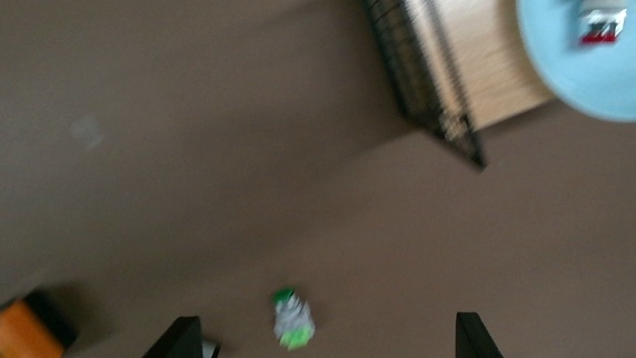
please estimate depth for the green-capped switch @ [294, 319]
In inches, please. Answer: 19.7 inches
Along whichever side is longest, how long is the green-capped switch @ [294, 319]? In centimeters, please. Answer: 7.1 centimeters
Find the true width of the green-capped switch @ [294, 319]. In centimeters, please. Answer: 4.4 centimeters
